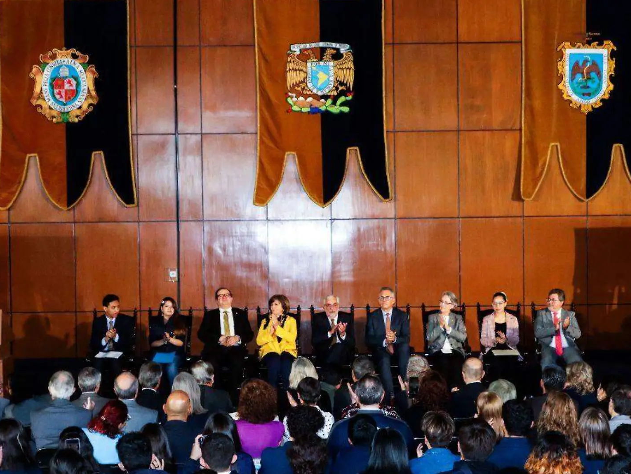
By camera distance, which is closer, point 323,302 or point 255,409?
point 255,409

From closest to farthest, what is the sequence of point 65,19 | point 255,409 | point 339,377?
point 255,409, point 339,377, point 65,19

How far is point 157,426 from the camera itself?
185 inches

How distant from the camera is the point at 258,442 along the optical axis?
5309mm

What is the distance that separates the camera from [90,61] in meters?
10.5

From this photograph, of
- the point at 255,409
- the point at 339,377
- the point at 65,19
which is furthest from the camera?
the point at 65,19

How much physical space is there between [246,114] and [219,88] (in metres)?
0.45

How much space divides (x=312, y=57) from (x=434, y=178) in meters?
2.08

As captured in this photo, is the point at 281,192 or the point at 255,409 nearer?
the point at 255,409

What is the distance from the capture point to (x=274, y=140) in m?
10.6

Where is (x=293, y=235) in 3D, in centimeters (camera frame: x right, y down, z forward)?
(-27, -1, 1071)

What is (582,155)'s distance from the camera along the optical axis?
1062cm

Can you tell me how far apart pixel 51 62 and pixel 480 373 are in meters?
6.72

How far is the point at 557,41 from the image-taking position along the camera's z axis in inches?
418

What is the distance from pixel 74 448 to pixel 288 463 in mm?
1098

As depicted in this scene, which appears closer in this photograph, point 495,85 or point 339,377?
point 339,377

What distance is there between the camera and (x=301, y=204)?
10.7 m

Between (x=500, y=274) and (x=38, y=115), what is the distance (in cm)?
589

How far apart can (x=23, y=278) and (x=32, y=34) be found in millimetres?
2900

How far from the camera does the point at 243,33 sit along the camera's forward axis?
34.7ft

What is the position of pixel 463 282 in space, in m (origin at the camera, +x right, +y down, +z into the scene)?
(1.80, 0.55, 10.67)

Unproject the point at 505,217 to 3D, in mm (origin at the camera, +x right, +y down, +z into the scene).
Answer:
(2331, -236, 10706)

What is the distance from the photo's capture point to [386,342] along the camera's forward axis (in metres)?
9.25
